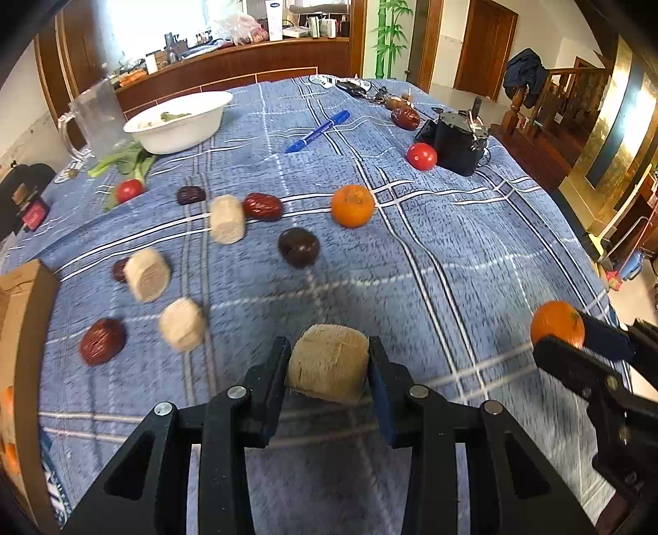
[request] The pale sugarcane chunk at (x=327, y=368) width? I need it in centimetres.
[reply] 3.2cm.
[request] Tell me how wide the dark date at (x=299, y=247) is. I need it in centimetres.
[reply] 2.8cm.
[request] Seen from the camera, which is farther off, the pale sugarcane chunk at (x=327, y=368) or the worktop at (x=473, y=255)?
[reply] The worktop.
